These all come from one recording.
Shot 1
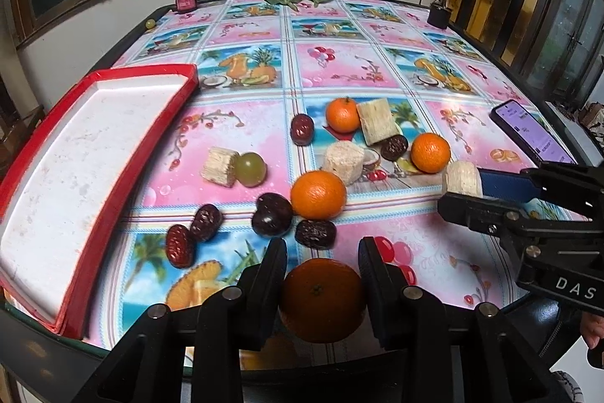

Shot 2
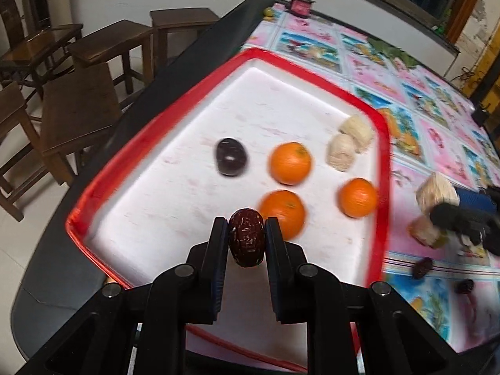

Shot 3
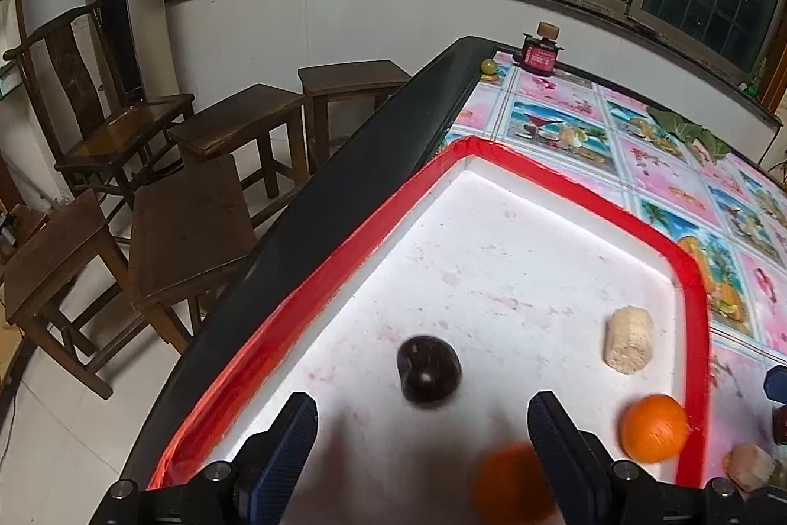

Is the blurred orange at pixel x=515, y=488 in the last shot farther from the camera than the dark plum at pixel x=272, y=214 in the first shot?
No

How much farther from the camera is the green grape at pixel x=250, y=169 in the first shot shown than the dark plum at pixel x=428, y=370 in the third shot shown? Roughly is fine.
4 centimeters

